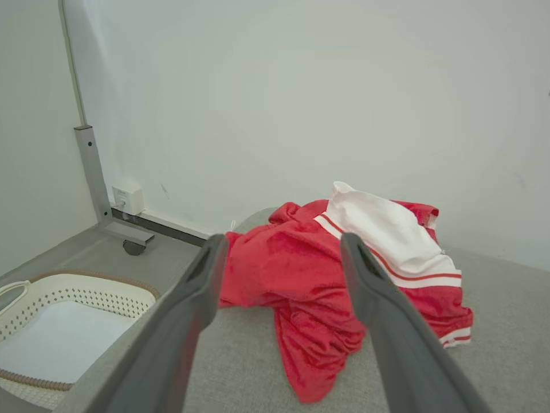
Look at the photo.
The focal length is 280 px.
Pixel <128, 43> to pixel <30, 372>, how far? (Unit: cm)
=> Best guess: 79.3 cm.
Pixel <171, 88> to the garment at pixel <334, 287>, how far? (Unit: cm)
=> Best guess: 72.9 cm.
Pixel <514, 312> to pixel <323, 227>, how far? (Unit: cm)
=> Best guess: 23.8 cm.
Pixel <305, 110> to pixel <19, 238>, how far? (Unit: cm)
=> Best guess: 76.3 cm.
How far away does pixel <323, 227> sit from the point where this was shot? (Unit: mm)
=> The camera is 286 mm from pixel <323, 227>.
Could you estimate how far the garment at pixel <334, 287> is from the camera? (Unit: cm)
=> Roughly 23.1 cm from the viewpoint.
